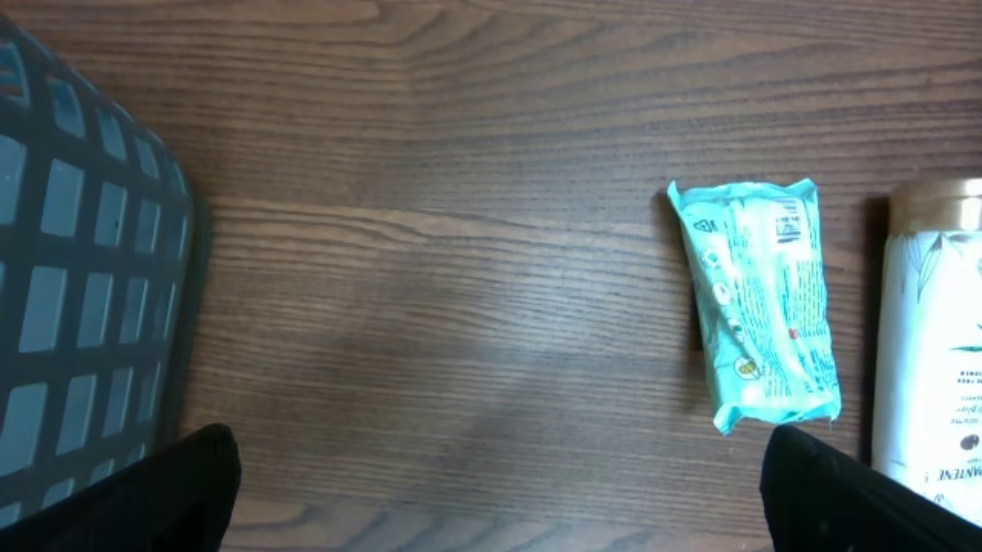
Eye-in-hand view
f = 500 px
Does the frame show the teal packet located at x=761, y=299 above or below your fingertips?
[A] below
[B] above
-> B
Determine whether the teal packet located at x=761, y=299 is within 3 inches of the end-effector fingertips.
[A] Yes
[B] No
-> B
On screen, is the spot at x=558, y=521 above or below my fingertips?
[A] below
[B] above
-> A
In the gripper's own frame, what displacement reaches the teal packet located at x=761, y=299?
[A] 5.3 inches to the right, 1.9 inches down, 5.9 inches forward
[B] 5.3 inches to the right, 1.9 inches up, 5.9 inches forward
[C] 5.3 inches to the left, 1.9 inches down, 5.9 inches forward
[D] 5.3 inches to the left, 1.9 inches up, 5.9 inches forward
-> A
